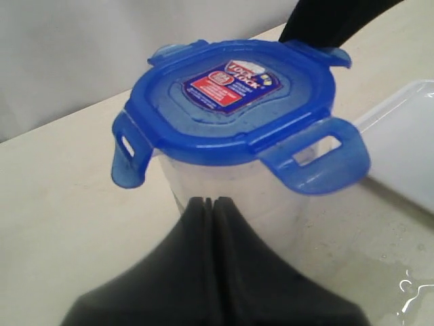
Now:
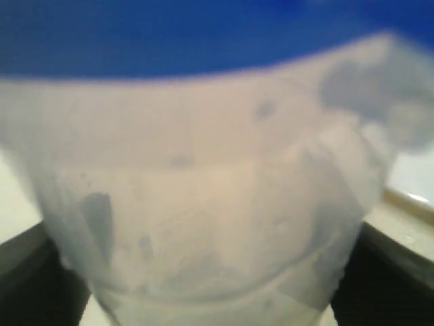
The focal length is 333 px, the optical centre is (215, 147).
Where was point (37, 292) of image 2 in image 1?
on the gripper
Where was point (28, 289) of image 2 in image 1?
on the gripper
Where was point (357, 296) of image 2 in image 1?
on the gripper
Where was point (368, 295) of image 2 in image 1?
on the gripper
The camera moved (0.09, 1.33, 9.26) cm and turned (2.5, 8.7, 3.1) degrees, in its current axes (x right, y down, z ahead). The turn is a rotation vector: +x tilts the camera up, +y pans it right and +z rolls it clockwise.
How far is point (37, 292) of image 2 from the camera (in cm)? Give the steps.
In image 1: it moves with the camera, so can't triangulate
Estimated depth ~ 5.7 cm
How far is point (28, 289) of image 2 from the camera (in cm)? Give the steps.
In image 1: it moves with the camera, so can't triangulate
Estimated depth ~ 5.6 cm
